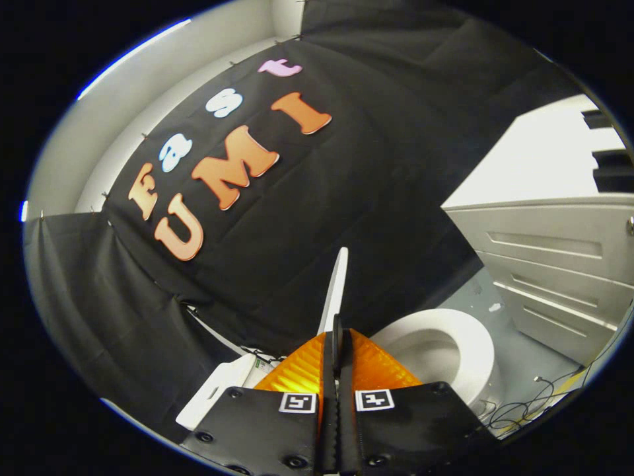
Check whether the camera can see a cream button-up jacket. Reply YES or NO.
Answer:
NO
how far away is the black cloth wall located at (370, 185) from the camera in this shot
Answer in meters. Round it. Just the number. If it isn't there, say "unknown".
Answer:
0.87
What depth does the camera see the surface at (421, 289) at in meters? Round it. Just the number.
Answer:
0.94
